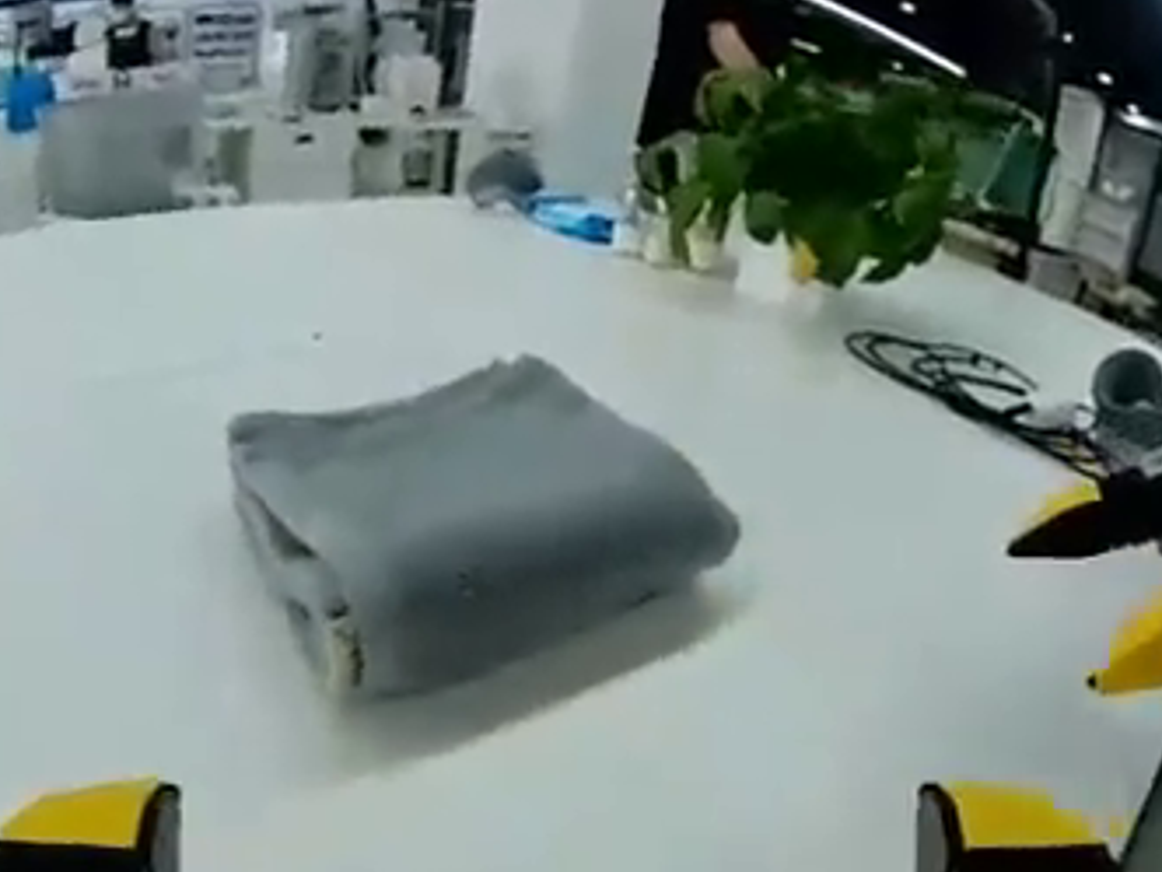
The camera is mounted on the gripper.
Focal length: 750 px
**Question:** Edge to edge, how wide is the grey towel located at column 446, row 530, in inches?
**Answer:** Around 7.3 inches, I'd say.

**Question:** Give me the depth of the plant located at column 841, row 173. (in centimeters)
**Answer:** The depth is 69.6 centimeters.

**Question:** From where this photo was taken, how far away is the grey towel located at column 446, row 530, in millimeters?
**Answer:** 262 millimeters or so.

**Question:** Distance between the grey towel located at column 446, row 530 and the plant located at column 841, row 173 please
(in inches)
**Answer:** About 24.6 inches apart.

